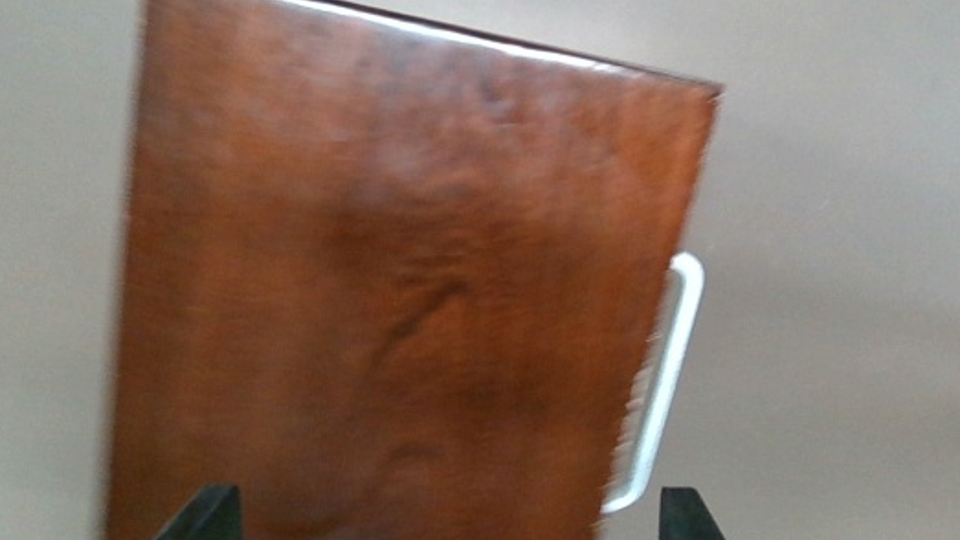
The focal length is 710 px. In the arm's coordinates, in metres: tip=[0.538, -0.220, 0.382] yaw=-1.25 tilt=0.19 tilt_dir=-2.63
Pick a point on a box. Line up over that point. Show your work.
Box: pixel (399, 289)
Going straight down, the gripper lands at: (461, 273)
Error right in the image ≈ -0.030 m
Error up in the image ≈ -0.007 m
Image right, in the arm's axes = (cos(yaw), sin(yaw)) = (cos(-1.25), sin(-1.25)) = (0.315, -0.949)
Image up, in the arm's axes = (-sin(yaw), cos(yaw)) = (0.949, 0.315)
Move = error right × image right + error up × image up = -0.030 × (0.315, -0.949) + (-0.007) × (0.949, 0.315) = (-0.016, 0.026) m
Goal = tip + move = (0.538, -0.220) + (-0.016, 0.026) = (0.522, -0.194) m
Length of the move = √((-0.016)² + 0.026²) = 0.031 m
Already lined up (within 0.02 m)? 0.031 ≥ 0.02, so no
